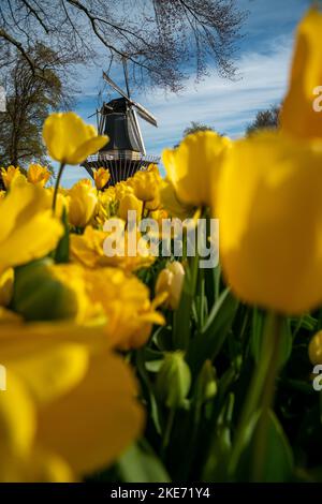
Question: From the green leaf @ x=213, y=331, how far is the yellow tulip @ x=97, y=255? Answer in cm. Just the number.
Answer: 12.4

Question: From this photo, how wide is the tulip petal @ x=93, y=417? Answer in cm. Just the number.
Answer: 4.1

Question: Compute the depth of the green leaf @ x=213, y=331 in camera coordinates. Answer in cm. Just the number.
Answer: 73.3

